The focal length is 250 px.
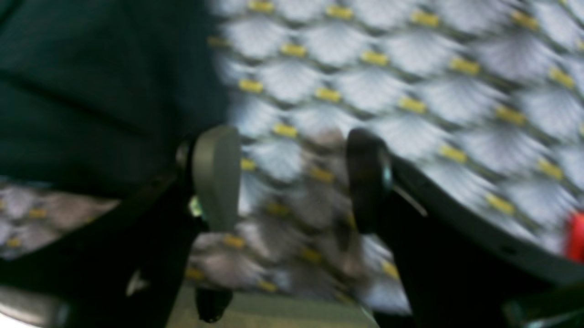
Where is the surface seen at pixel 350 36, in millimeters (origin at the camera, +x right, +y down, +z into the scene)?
(29, -66, 127)

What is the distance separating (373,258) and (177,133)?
0.406 feet

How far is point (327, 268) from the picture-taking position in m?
0.13

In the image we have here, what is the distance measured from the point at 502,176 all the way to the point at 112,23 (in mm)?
220

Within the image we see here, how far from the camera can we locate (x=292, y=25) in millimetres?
130

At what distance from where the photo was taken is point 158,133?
13.9 cm

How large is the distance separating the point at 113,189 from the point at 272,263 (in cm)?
9.7

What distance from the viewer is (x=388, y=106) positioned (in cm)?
12.6

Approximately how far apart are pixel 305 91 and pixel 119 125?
10.5cm

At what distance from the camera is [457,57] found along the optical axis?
0.404 ft

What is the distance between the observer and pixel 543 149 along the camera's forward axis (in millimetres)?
121

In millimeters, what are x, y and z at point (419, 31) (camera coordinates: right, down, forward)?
(63, -67, 124)

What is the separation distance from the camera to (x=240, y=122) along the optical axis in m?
0.13

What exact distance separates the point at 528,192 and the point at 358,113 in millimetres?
92

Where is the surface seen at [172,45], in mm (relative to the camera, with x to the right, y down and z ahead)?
(-66, -65, 136)

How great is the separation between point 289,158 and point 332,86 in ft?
0.14

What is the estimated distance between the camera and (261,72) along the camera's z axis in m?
0.13

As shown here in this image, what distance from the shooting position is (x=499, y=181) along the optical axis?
0.12 meters
